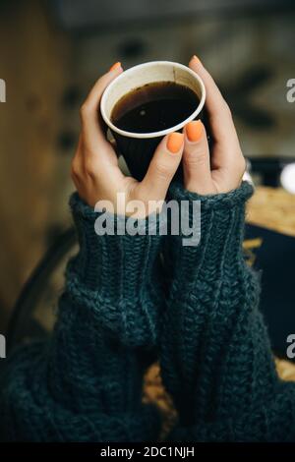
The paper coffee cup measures 3.2 in across.
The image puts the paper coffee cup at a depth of 23.0 in.
